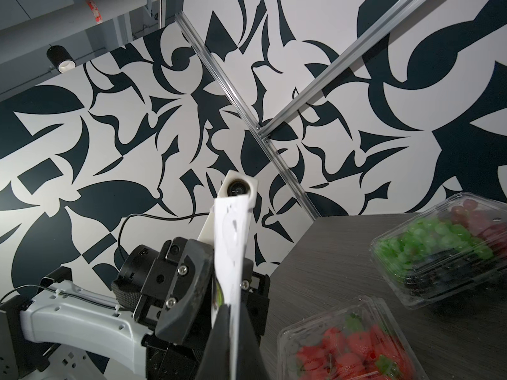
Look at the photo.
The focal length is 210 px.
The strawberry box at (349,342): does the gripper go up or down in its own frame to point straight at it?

Down.

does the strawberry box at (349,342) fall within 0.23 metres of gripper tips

No.

